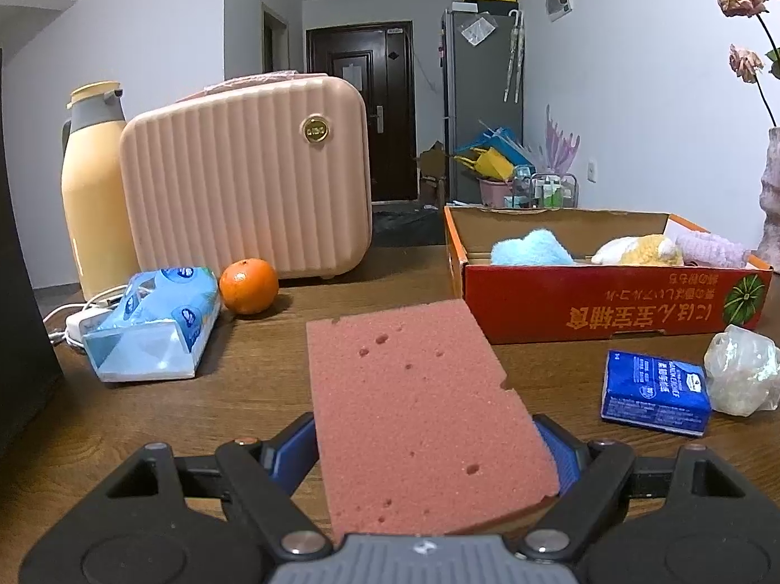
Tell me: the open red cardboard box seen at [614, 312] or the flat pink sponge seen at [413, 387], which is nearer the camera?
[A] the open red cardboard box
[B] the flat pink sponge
B

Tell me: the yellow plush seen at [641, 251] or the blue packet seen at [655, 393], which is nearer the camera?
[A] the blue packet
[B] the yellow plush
A

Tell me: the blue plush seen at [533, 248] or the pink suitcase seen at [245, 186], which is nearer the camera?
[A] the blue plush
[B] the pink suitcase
A

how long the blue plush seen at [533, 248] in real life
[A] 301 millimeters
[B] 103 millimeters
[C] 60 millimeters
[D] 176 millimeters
C

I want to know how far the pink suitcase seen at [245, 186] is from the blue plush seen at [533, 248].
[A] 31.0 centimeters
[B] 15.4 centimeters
A

